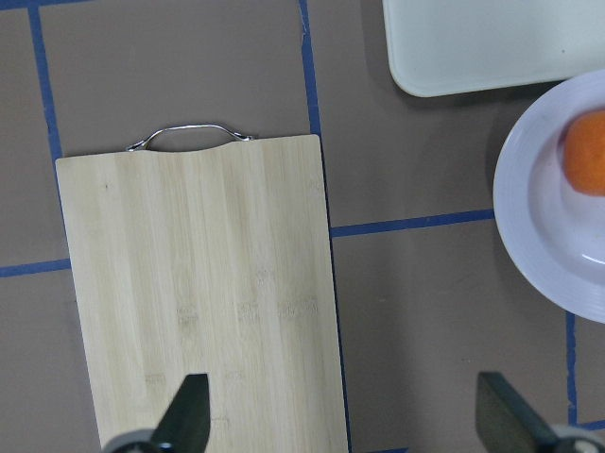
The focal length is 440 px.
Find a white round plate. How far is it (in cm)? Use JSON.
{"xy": [551, 226], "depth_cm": 42.6}
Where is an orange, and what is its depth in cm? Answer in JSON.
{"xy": [584, 141], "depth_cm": 37.8}
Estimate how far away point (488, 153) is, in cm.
42.6
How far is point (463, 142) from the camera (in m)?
0.423
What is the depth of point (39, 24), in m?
0.398
